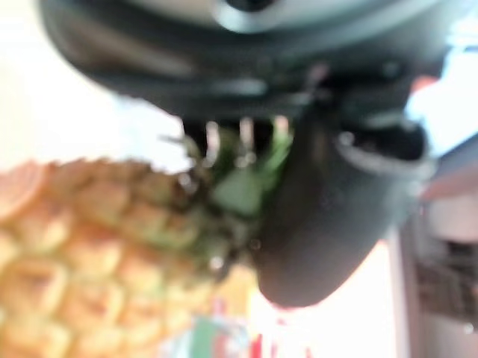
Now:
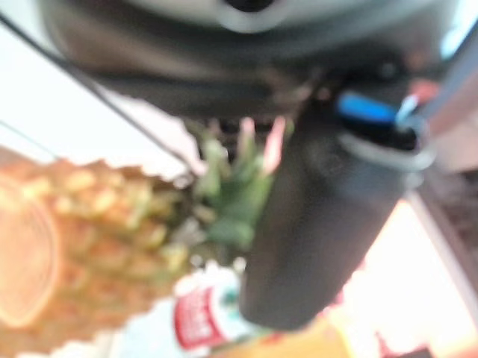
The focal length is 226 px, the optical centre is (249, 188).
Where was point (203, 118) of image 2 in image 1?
on the gripper
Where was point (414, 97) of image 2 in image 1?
on the gripper
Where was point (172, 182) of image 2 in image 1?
moved
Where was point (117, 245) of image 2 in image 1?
moved
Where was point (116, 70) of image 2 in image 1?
on the gripper
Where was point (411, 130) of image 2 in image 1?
on the gripper
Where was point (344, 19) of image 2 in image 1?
on the gripper
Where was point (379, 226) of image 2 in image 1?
on the gripper
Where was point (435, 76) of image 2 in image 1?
on the gripper
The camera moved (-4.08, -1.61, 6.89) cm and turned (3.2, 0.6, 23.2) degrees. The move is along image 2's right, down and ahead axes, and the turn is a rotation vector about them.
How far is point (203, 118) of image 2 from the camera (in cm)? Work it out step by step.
In image 1: it moves with the camera, so can't triangulate
Depth ≈ 6.2 cm
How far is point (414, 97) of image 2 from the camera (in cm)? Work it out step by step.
In image 1: it moves with the camera, so can't triangulate
Depth ≈ 4.9 cm
